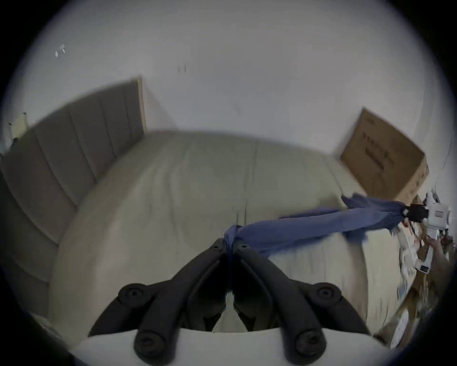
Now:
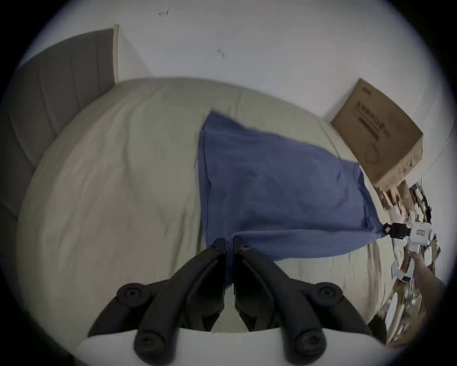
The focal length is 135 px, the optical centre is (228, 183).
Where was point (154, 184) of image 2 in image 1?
[199, 244]
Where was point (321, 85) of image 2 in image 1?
[328, 123]
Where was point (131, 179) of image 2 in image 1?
[181, 239]
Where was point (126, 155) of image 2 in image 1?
[173, 219]
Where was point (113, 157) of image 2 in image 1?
[162, 219]
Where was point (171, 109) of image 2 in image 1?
[201, 173]
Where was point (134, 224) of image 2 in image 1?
hidden
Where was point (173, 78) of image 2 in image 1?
[196, 131]
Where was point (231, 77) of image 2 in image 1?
[247, 128]
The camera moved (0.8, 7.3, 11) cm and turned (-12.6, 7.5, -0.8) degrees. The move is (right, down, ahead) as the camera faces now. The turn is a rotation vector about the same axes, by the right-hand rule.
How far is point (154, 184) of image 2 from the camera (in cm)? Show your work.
Same point in image 1: (199, 244)
Lens distortion: too large to triangulate
Estimated depth ≈ 19.4 cm
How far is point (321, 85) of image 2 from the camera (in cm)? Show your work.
Same point in image 1: (328, 123)
Lens distortion: too large to triangulate
Estimated depth ≈ 57.4 cm
